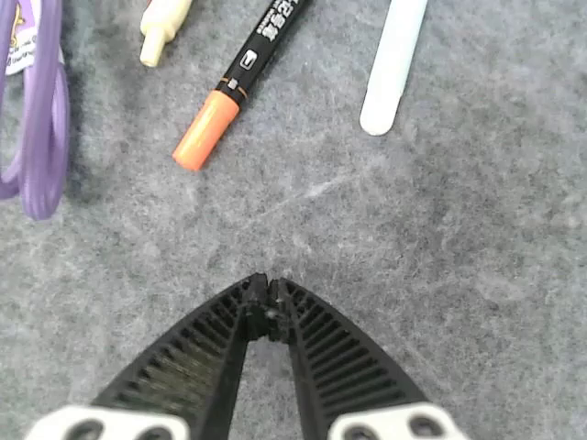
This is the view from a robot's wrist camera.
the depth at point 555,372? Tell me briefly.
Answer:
14 centimeters, roughly.
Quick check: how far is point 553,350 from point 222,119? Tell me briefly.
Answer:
About 14 centimeters.
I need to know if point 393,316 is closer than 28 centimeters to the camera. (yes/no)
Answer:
Yes.
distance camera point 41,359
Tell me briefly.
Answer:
About 13 centimeters from the camera.
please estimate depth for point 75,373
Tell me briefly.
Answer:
Looks like 13 centimeters.
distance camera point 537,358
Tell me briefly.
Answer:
About 14 centimeters.
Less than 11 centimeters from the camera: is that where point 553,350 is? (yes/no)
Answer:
No.
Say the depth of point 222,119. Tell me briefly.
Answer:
Somewhere near 14 centimeters.
